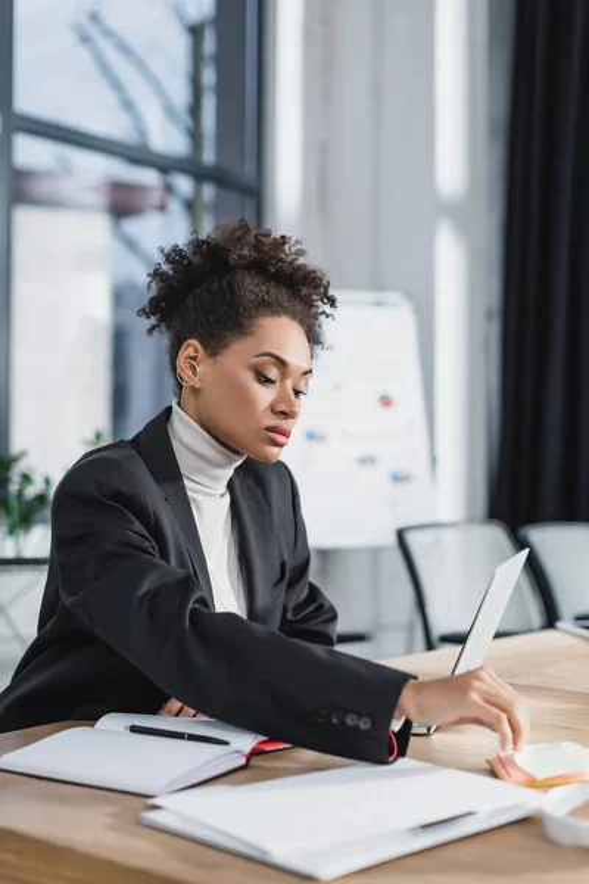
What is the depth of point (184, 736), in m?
1.453
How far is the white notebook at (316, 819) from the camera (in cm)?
115.4
